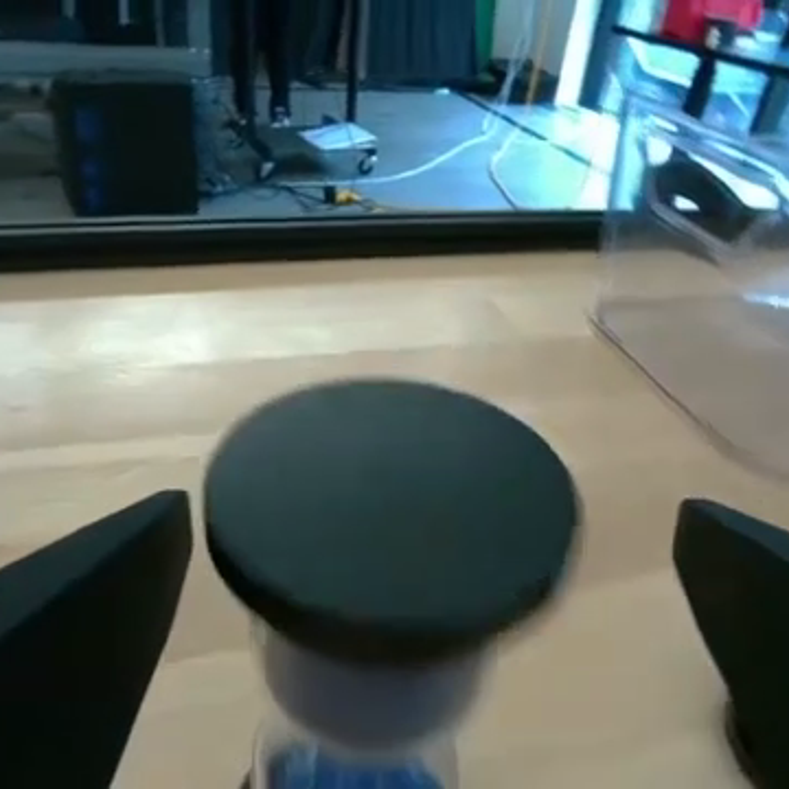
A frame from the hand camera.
How far left or right of the fingertips is the black-capped hourglass located at (391, 516) (cm)? Return JSON. Positive means left. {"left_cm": 0.7}
how far up or down should you move the gripper, in its own frame, to line up on the black-capped hourglass located at (391, 516) (cm)? Return JSON. Positive means up. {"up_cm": 1.4}
